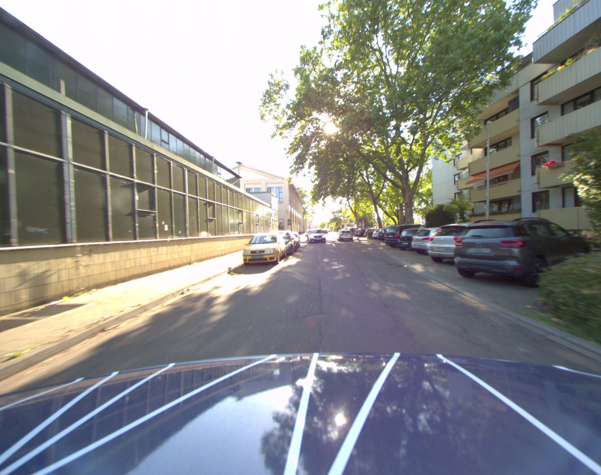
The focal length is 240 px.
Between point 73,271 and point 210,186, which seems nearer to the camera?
point 73,271

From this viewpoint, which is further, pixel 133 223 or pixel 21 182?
pixel 133 223

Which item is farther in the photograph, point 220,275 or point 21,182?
point 220,275

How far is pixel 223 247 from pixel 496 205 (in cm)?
2560

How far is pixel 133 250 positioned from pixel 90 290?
5.47ft

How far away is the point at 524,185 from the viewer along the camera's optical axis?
1728 cm

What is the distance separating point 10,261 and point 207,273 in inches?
200

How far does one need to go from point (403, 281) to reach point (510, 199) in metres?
20.8

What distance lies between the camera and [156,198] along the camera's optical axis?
9012mm

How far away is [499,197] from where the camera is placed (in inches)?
774

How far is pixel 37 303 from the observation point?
525cm

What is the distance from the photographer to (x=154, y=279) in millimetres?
8483

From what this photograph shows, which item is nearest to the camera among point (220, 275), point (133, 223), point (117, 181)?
point (117, 181)

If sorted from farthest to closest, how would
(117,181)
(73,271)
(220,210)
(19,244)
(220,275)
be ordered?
(220,210), (220,275), (117,181), (73,271), (19,244)

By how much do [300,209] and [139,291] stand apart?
224ft

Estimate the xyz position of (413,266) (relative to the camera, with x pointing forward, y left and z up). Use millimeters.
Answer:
(10259, -5028, -1274)

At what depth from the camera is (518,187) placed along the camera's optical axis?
58.4 feet

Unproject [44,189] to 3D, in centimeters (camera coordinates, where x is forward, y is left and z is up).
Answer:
(548, 540, 102)

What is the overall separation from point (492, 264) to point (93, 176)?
10.4 meters

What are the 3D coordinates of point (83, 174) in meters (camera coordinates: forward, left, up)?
(6.31, 5.34, 1.57)

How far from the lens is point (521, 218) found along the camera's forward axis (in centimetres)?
1775

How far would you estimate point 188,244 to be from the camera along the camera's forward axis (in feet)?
35.5

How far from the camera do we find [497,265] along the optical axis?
552 cm
